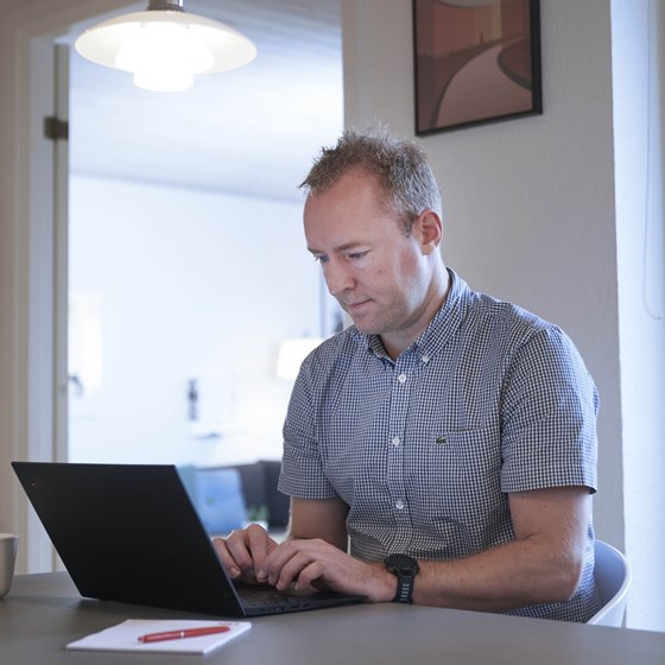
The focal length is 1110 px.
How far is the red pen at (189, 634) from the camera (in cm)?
125.4
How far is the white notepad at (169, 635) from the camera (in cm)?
124.1
